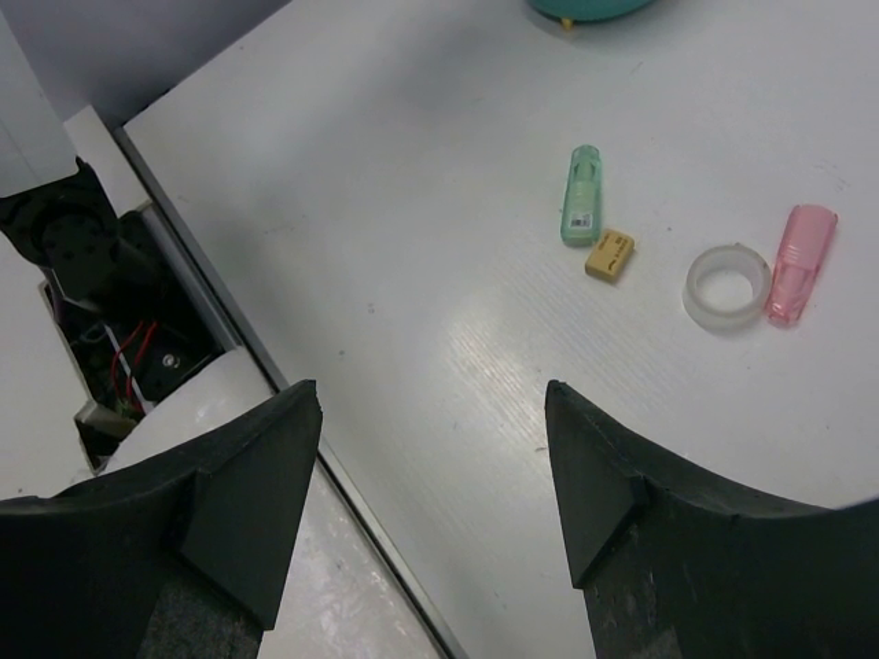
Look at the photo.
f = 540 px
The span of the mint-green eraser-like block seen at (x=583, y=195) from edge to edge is 0.026 m.
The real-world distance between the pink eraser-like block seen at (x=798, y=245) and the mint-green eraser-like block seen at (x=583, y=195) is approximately 0.142 m.
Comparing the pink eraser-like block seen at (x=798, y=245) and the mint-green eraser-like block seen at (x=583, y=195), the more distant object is the mint-green eraser-like block.
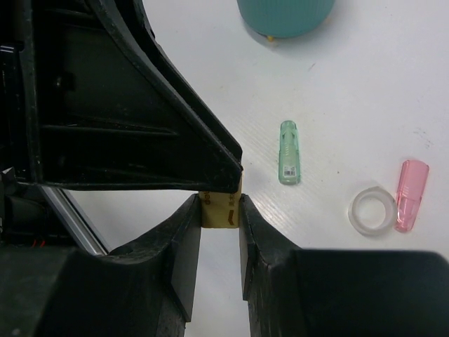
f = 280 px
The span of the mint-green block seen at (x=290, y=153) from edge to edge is 0.026 m.
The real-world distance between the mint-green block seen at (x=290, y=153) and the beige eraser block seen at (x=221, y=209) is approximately 0.228 m.
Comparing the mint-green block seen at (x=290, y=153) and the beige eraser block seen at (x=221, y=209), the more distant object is the mint-green block.
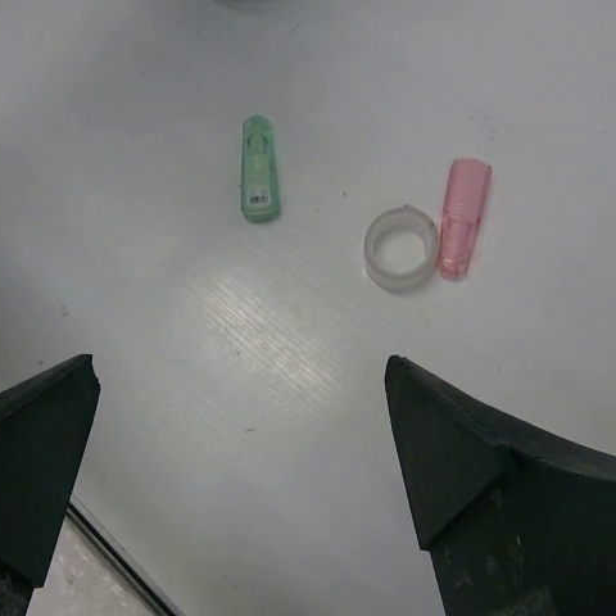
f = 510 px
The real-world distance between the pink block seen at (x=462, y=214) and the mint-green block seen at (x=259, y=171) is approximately 0.144 m.
